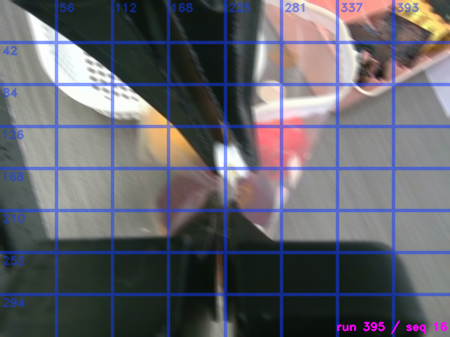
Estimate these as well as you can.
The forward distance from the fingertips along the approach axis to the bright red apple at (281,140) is 1 in.
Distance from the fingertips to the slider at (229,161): 2 in.
